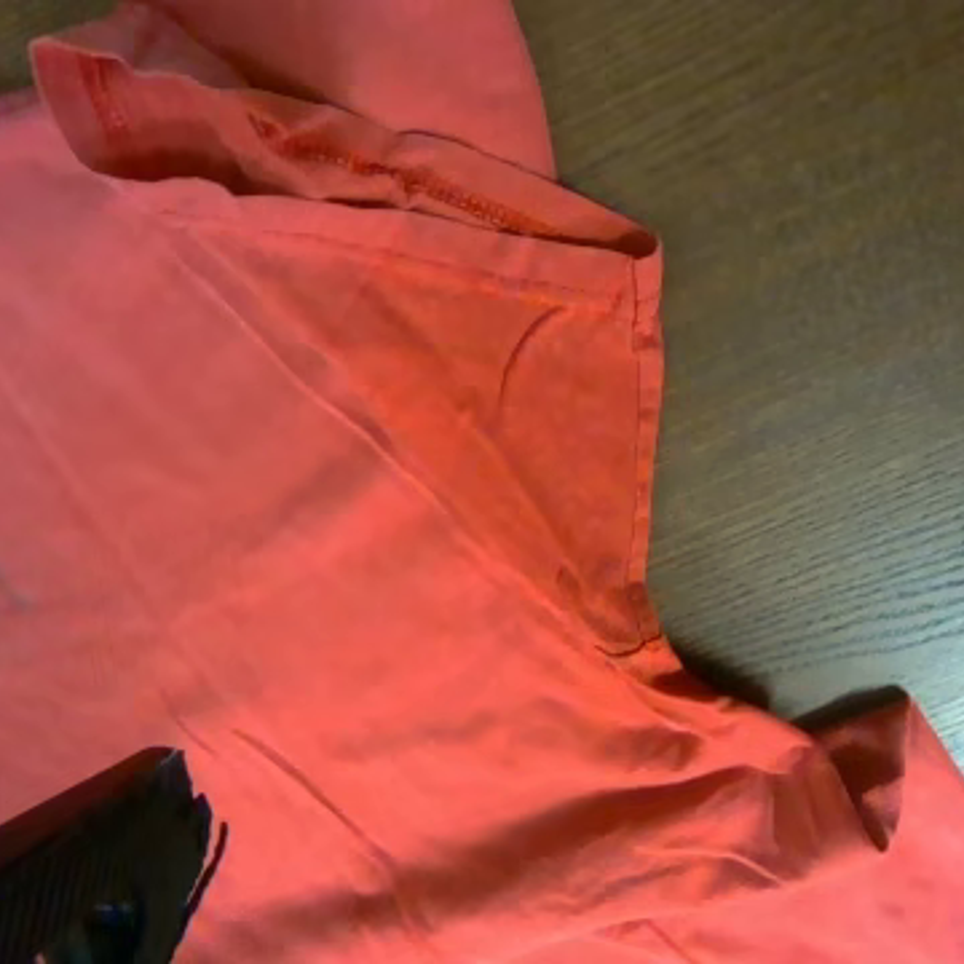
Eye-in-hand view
**Question:** Could you tell me how far to the left or right the T-shirt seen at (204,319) is from the fingers?
a) 4.9 inches to the left
b) 4.9 inches to the right
**Answer:** a) 4.9 inches to the left

**Question:** Along the approach vector, what's the offset from the TCP to the T-shirt?
a) 26.2 inches
b) 7.7 inches
c) 14.2 inches
d) 48.4 inches
**Answer:** b) 7.7 inches

